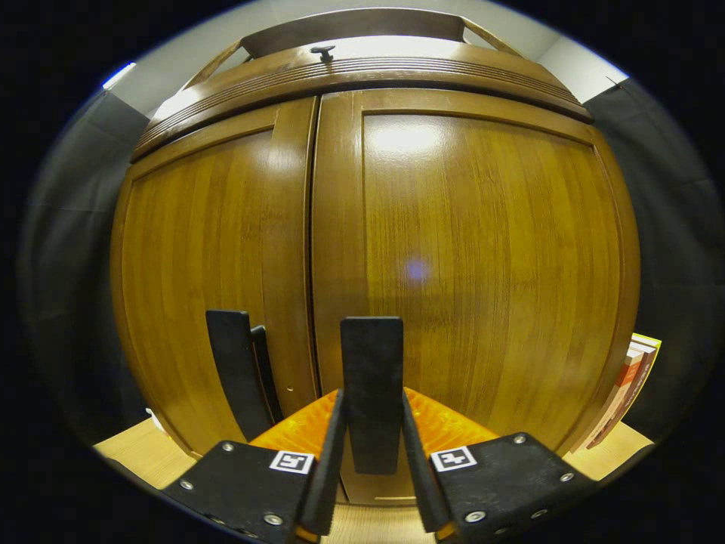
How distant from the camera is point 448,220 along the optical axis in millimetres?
159

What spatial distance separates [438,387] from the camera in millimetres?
163

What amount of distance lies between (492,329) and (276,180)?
0.206 meters

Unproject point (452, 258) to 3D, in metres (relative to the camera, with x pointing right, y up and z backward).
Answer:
(0.063, 0.011, -0.160)

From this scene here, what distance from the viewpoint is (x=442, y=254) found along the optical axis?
16.0 cm

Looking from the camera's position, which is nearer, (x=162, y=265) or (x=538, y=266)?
(x=538, y=266)

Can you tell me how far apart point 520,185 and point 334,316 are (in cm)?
18.2

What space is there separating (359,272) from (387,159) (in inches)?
3.86

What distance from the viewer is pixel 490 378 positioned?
0.158 meters

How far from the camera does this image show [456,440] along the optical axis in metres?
0.073

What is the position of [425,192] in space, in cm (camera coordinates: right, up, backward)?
(4.5, 6.5, -16.0)

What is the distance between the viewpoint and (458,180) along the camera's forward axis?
15.7 cm

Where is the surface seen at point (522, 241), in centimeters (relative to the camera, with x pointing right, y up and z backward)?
(12.1, 2.7, -15.3)

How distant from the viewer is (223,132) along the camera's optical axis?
6.89 inches

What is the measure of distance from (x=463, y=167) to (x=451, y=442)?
0.637 feet

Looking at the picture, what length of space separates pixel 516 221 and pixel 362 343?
0.488ft

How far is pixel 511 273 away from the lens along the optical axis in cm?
15.5

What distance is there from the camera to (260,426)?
0.426ft

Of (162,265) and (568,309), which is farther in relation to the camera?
(162,265)

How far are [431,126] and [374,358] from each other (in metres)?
0.196
